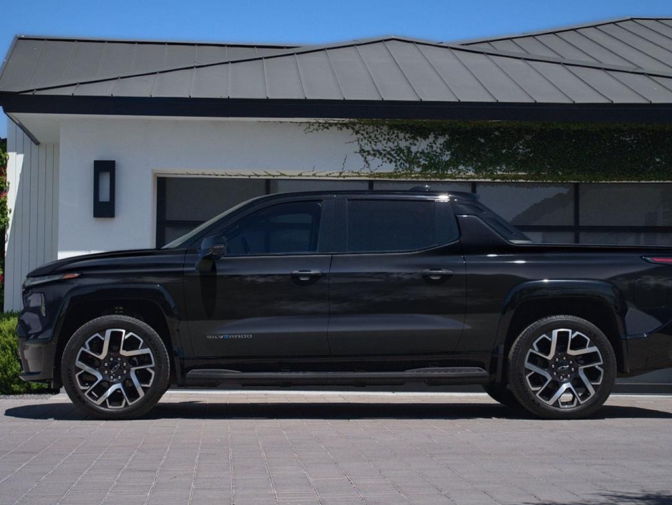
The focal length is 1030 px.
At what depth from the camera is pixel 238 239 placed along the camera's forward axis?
8.98 m

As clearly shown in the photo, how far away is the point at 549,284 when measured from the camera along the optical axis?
8.94m

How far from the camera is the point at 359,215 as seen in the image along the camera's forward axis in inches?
361

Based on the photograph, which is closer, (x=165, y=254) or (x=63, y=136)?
(x=165, y=254)

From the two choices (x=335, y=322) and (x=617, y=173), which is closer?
(x=335, y=322)

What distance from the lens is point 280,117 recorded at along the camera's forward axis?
11.8m

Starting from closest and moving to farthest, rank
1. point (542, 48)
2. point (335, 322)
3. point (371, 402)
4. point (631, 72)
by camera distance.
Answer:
point (335, 322) < point (371, 402) < point (631, 72) < point (542, 48)

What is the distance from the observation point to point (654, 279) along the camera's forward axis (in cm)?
908

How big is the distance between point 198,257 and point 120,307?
83 centimetres

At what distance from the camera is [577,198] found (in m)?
12.7

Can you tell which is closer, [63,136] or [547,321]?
[547,321]

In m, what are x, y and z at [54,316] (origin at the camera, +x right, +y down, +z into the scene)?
(-2.40, 0.55, 8.74)

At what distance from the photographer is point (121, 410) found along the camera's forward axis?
869 centimetres

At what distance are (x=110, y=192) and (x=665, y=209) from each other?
265 inches

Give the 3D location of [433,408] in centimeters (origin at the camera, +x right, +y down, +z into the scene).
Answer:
(98, 156, 1028)

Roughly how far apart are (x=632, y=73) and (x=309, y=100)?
433 cm

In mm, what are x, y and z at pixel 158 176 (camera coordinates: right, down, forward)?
(-2139, -911, 12436)

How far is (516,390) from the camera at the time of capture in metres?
8.90

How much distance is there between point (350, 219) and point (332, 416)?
1.84 meters

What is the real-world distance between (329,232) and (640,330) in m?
2.87

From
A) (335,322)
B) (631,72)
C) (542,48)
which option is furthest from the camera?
(542,48)

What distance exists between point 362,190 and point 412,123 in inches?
126

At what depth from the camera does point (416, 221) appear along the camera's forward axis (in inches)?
361
